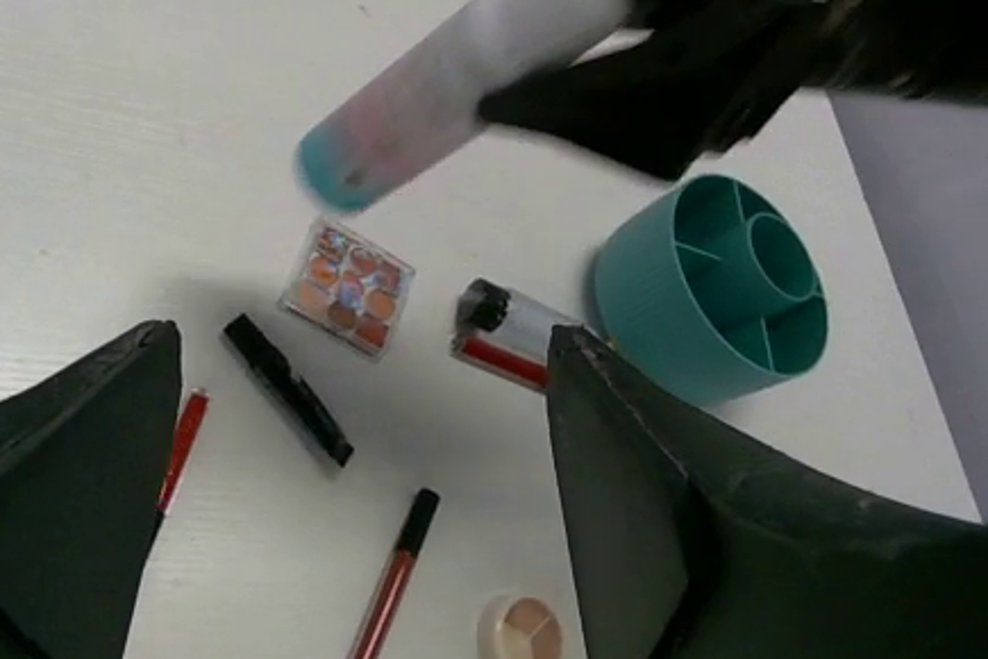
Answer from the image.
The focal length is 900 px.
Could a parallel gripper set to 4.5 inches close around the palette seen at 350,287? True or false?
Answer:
true
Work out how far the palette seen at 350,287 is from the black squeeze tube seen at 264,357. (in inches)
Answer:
3.2 inches
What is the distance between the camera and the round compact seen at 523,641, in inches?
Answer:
19.0 inches
